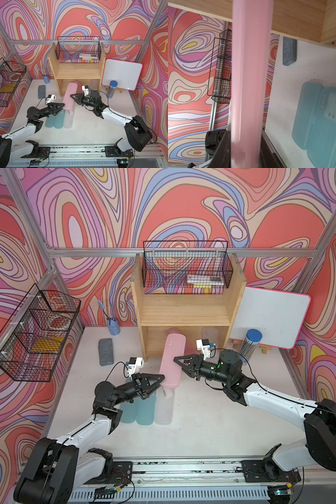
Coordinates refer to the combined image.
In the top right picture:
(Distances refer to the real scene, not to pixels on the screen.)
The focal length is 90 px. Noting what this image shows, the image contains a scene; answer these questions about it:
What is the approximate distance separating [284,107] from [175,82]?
676 millimetres

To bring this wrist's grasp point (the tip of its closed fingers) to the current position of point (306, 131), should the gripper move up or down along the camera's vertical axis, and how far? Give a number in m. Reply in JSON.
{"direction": "down", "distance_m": 0.098}

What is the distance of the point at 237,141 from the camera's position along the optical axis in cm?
6.8

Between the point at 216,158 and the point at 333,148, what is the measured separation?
0.317 metres

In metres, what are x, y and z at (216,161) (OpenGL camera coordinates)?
(-0.024, -0.048, -0.061)

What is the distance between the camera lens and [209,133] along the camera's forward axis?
29.2 cm

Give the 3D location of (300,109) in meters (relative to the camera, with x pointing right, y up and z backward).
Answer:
(0.178, -0.090, -0.362)

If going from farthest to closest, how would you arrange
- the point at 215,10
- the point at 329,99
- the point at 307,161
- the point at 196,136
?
the point at 196,136
the point at 307,161
the point at 329,99
the point at 215,10

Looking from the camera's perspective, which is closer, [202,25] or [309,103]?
[309,103]

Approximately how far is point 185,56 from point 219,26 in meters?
0.292

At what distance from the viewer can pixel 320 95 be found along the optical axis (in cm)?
30.4

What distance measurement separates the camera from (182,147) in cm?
60.1

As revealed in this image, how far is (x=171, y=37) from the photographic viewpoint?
1.826 ft

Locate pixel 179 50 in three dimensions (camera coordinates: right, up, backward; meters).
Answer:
(-0.466, 0.203, -0.571)

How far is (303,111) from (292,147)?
16.0 cm

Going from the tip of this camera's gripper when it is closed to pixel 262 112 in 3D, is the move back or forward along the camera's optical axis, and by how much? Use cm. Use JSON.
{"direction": "back", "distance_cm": 2.7}

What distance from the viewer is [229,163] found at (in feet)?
0.230

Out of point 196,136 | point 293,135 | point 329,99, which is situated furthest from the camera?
point 196,136

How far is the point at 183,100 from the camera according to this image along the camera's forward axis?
0.589 m

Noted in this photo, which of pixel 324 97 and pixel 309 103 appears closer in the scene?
pixel 324 97

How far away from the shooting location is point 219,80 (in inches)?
24.14

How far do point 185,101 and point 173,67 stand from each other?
0.217 meters

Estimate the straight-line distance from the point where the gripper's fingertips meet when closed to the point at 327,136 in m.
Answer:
0.284

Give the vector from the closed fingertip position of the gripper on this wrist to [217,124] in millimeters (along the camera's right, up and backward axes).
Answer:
(-243, -214, -555)

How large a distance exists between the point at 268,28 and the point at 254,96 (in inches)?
1.58

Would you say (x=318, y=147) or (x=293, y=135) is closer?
(x=318, y=147)

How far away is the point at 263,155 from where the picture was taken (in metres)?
0.067
